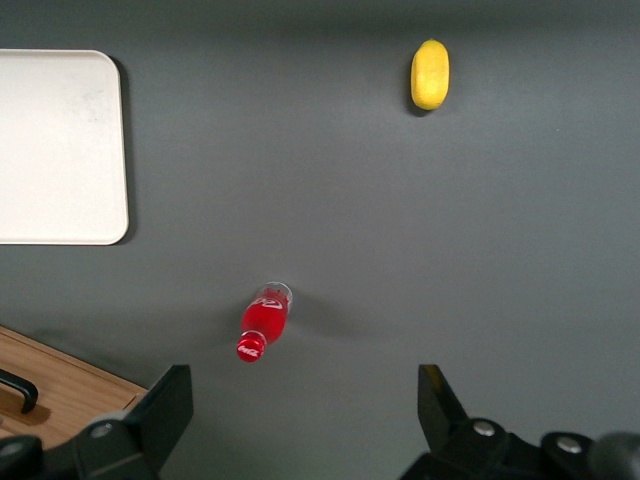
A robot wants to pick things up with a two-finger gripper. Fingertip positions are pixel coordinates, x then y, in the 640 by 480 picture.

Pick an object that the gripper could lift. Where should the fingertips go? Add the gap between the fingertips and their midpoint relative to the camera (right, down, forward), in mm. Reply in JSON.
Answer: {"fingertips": [[234, 330], [274, 347]], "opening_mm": 49, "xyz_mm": [-78, 110, 429]}

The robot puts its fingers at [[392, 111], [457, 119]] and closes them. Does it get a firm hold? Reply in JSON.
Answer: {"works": false, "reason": "slips"}

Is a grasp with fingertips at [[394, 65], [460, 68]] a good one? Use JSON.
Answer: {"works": true}

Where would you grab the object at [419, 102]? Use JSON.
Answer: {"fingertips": [[403, 75], [451, 76]]}

